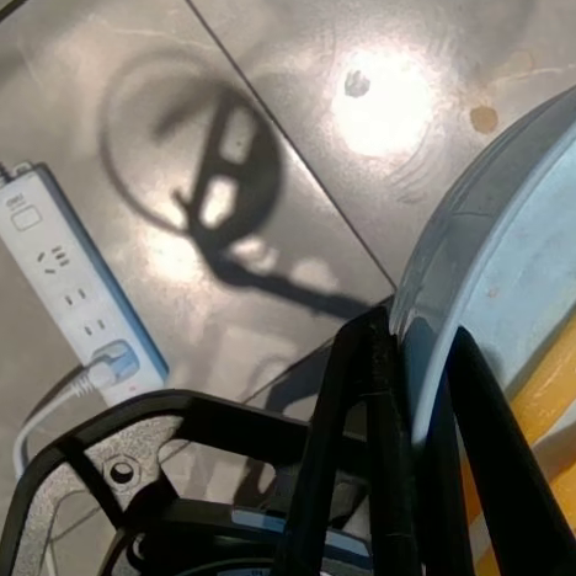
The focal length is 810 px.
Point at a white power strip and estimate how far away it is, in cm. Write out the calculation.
Location: (28, 211)
Endpoints: (45, 308), (107, 269)
Apparent size = √((107 − 45)² + (308 − 269)²) = 73 px
Real size ≈ 6.0 cm
Depth = focal length × real size / apparent size = 810 × 6.0 / 73 = 66.6 cm
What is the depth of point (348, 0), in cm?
64.3
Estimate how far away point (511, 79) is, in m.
0.68
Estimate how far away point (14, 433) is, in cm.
72.9
